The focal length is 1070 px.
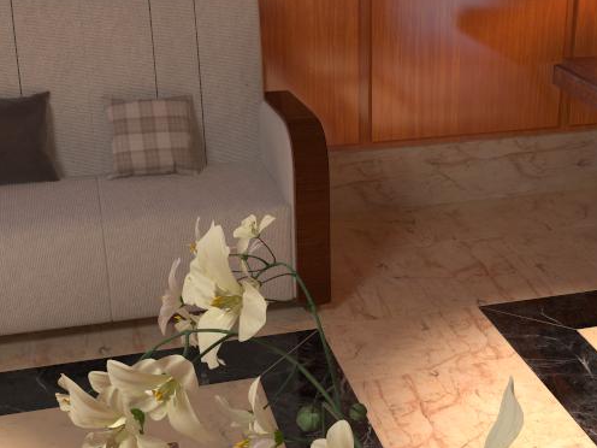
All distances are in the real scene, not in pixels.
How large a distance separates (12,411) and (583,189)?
7.89 ft

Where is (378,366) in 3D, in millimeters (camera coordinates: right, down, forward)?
(223, 396, 2959)

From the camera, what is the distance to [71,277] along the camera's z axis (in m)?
3.02

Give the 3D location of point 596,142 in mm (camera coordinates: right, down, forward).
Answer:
(1187, -325, 4158)

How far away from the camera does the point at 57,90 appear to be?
3269mm

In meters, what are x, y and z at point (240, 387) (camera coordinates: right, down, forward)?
(-0.15, 0.44, 2.89)

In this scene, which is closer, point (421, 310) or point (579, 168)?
point (421, 310)

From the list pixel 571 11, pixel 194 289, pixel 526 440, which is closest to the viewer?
pixel 194 289

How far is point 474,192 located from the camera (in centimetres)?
412

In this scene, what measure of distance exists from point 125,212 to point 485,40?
1.54 metres

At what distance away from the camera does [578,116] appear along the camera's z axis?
404 cm

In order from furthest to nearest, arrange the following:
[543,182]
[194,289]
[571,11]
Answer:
[543,182] → [571,11] → [194,289]

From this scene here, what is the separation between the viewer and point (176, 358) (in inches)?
34.0

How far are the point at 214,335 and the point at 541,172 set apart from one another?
3.31m

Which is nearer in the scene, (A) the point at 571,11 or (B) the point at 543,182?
(A) the point at 571,11

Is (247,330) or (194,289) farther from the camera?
(194,289)

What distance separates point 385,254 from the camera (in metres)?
3.66

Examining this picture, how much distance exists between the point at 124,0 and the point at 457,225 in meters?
1.44

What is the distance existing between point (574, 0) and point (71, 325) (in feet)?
7.05

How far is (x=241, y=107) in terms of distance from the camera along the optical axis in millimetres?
3404

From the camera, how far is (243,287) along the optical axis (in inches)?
39.3

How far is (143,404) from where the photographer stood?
93 centimetres

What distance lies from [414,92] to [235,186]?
3.17 ft
